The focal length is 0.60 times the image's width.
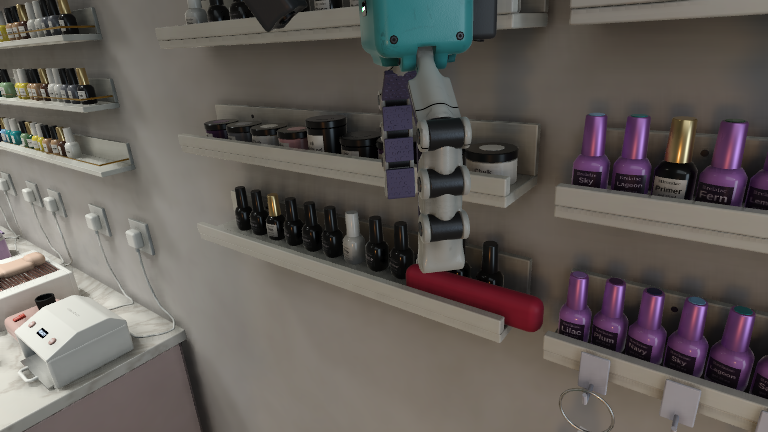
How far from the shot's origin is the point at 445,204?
0.23 m

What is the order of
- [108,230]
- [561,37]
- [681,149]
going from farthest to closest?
[108,230]
[561,37]
[681,149]

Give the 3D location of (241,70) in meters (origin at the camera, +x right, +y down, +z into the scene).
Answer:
(-0.226, -0.231, 0.745)

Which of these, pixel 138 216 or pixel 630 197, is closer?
pixel 630 197

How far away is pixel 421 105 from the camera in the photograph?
9.07 inches

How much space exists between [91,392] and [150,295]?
0.29 metres

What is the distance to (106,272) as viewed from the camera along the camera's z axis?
142.1 centimetres

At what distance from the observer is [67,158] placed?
1177mm

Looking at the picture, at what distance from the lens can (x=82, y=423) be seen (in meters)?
1.04

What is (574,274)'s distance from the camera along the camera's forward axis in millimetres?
458

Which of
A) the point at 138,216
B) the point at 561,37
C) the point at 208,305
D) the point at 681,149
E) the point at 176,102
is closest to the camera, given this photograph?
the point at 681,149

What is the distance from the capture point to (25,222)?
5.852ft

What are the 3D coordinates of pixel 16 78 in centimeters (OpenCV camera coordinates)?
(-96.1, -36.0, 122.7)

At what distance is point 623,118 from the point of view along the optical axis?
43.9 centimetres

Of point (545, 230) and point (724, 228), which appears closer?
point (724, 228)

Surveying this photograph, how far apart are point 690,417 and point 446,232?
0.33 meters

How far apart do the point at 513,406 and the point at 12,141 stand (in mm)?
1589

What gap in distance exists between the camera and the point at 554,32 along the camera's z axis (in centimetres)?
45.1

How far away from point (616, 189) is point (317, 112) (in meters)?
0.41

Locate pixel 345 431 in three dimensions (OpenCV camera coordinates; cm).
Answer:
(-7.4, 41.4, 90.1)

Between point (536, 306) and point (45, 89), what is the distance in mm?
1232

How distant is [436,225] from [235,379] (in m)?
1.04

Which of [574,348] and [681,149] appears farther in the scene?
[574,348]
